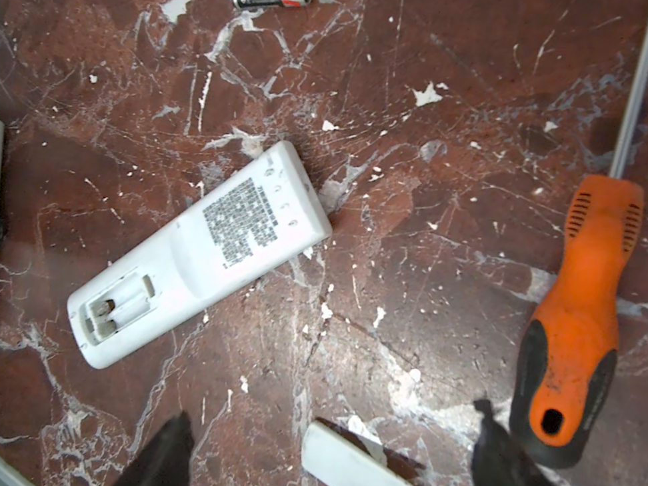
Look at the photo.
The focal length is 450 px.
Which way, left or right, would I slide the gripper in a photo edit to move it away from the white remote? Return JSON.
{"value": "right"}
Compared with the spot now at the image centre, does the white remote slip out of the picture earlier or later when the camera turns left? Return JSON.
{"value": "later"}
